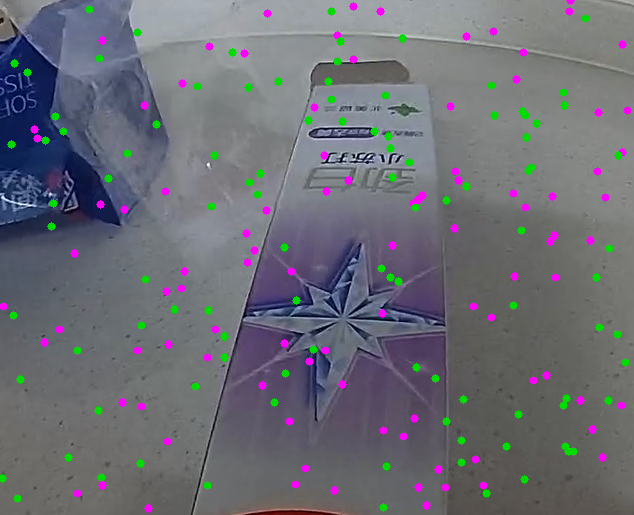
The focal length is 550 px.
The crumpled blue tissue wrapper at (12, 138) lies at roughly 18.9 cm from the camera.
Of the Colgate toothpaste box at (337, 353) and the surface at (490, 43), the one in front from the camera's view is the Colgate toothpaste box at (337, 353).
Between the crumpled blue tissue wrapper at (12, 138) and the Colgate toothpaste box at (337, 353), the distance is 15.9 cm.
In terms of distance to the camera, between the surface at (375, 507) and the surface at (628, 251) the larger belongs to the surface at (628, 251).
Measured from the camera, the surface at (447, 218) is 21.3 cm away.
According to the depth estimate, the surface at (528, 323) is 17.1 cm from the camera.
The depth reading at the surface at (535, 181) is 23.2 cm.
